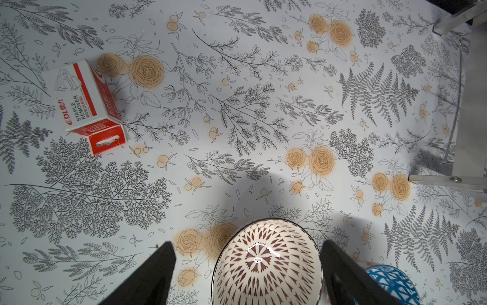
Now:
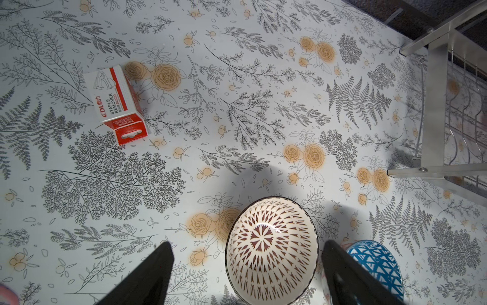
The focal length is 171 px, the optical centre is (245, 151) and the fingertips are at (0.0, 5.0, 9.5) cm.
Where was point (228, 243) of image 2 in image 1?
[217, 265]
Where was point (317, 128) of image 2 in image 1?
[327, 127]
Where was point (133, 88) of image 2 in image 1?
[107, 86]
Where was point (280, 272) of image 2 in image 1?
[278, 297]
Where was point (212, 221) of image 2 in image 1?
[202, 238]
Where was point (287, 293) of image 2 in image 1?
out of view
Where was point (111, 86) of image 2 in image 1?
[76, 86]
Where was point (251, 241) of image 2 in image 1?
[246, 261]
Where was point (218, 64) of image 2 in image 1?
[209, 53]
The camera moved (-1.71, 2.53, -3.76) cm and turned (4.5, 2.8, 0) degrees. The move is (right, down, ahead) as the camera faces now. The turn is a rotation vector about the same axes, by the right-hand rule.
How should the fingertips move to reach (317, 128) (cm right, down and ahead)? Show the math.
In image 1: (327, 127)
Lens distortion: small
With the camera's turn undone = (327, 127) rotated by (-4.5, -2.8, 0) degrees = (316, 141)
Shift in y = 141 - 128 = 13 px
Pixels from centre = 141 - 151 = -10 px
Depth = (focal length × move down - pixels from centre × move ahead) / shift = (171 × 2.53 - (-10) × (-3.76)) / 13 = (432.63 - 37.6) / 13 = 395.03 / 13 = 30.4 cm
Right of the camera ≈ 12.7 cm
Down from the camera ≈ -3.8 cm
From the fingertips = (right, down, depth) - fingertips = (12.7, -3.8, 30.4) - (0.0, 5.0, 9.5) = (12.7, -8.8, 20.9) cm
Would closing now pinch that exact spot? no
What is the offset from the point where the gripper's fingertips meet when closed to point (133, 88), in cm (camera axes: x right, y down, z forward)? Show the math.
In image 1: (107, 86)
Lens distortion: small
With the camera's turn undone = (107, 86) rotated by (-4.5, -2.8, 0) degrees = (97, 99)
Shift in x = 97 - 133 = -36 px
Pixels from centre = 97 - 245 = -148 px
Depth = (focal length × move right - pixels from centre × move ahead) / shift = (171 × (-1.71) - (-148) × (-3.76)) / (-36) = (-292.41 - 556.48) / (-36) = -848.89 / (-36) = 23.6 cm
Right of the camera ≈ -15.6 cm
Down from the camera ≈ -8.2 cm
From the fingertips = (right, down, depth) - fingertips = (-15.6, -8.2, 23.6) - (0.0, 5.0, 9.5) = (-15.6, -13.2, 14.1) cm
Would closing now pinch that exact spot? no
